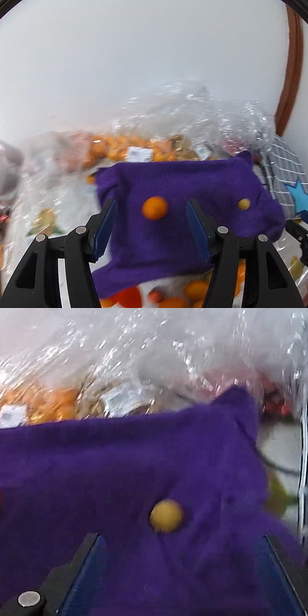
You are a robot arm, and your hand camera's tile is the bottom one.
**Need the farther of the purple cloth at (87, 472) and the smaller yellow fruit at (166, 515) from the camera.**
The purple cloth.

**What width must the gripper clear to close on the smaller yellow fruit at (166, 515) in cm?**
2.7 centimetres.

